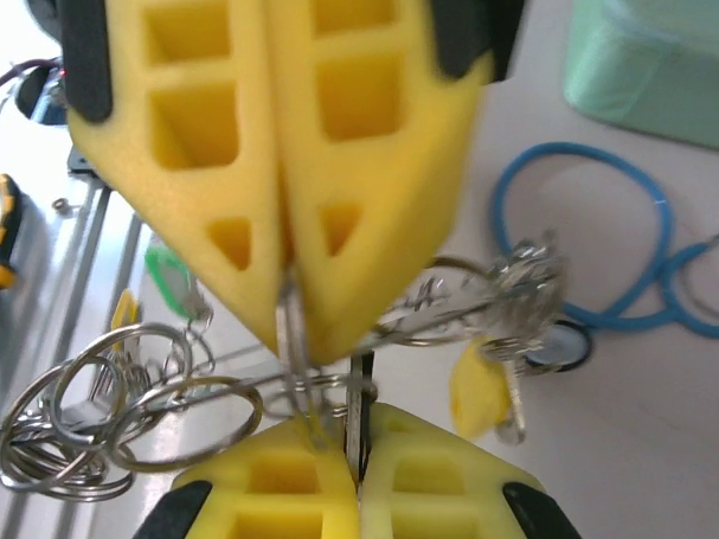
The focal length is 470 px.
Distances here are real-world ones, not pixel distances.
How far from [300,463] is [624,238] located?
13.92 inches

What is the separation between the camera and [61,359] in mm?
299

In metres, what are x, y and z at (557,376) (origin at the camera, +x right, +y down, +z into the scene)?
(0.128, 0.069, 0.304)

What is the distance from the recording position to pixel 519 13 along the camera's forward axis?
105 millimetres

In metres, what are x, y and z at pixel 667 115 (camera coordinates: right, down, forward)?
(0.249, -0.125, 0.377)

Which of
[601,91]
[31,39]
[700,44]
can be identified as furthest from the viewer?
[31,39]

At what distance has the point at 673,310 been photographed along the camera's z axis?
32.0 centimetres

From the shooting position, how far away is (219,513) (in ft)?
0.187

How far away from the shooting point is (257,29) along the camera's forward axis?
0.180ft

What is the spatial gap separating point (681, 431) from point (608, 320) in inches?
3.07

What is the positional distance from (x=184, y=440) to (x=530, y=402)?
8.48 inches

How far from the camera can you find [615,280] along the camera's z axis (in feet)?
1.102

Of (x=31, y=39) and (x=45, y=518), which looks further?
(x=31, y=39)

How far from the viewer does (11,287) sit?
1.040ft

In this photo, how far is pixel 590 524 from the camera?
0.874ft

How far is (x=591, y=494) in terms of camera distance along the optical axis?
27.3 centimetres

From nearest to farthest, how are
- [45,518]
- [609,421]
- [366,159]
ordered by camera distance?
1. [366,159]
2. [45,518]
3. [609,421]

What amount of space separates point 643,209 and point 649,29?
13.0cm

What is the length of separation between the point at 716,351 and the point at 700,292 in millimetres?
43

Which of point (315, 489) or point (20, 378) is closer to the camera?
point (315, 489)

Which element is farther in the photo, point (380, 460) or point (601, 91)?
point (601, 91)

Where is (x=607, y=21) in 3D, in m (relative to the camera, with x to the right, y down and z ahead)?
(0.187, -0.187, 0.350)

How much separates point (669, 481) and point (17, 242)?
458 millimetres
